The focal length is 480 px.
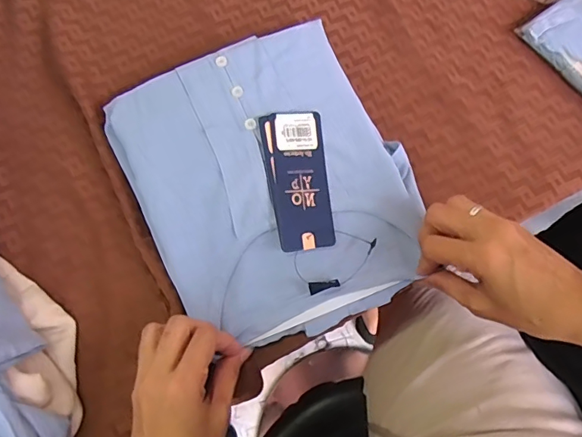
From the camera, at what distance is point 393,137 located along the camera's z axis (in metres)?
0.45

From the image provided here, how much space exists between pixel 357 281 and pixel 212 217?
13.2 cm

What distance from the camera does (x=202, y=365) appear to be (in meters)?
0.33

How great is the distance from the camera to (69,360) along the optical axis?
15.72 inches

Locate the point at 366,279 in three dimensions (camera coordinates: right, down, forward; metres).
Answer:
(0.063, 0.051, 0.395)

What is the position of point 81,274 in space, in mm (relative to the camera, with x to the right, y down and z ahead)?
(-185, 50, 420)

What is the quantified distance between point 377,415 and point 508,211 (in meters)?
0.25

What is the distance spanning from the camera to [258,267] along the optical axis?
386mm

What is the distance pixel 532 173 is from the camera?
434 mm

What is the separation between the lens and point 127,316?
415mm

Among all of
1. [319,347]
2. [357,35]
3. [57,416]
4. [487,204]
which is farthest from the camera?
[319,347]

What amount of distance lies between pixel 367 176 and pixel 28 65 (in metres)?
0.35

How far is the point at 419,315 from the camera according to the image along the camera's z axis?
0.50 meters

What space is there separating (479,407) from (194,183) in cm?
33.2

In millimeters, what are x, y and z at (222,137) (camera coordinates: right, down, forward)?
(-59, -69, 410)

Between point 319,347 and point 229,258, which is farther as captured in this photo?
point 319,347

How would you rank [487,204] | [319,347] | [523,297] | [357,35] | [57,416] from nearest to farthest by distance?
1. [523,297]
2. [57,416]
3. [487,204]
4. [357,35]
5. [319,347]

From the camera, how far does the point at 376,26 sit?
0.48 meters

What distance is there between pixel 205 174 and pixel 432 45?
26.2 cm

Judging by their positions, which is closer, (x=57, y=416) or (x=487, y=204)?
(x=57, y=416)

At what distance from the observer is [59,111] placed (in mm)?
465

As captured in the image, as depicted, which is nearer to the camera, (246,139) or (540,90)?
(246,139)

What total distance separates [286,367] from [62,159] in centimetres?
69.6
